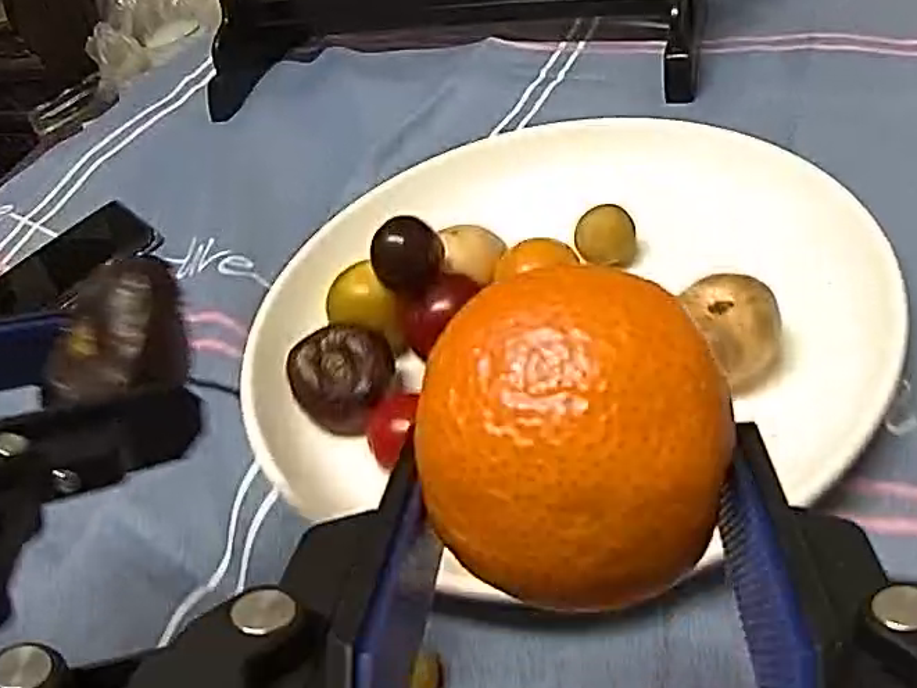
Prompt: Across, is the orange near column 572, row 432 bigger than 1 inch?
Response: Yep

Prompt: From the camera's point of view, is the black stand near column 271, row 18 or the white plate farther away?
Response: Between the white plate and the black stand near column 271, row 18, the more distant from the lens is the black stand.

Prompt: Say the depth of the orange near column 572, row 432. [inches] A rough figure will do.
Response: The distance from the camera to the orange near column 572, row 432 is 4 inches.

